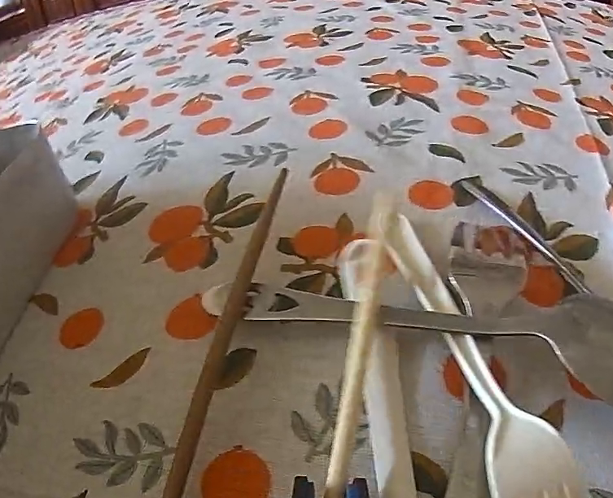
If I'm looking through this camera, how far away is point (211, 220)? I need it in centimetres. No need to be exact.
22 cm
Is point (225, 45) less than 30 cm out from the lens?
no
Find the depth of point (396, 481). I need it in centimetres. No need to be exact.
12 cm
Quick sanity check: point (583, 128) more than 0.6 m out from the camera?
no
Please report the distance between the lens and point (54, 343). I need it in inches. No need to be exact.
7 in
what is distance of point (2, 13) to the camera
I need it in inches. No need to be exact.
56 in
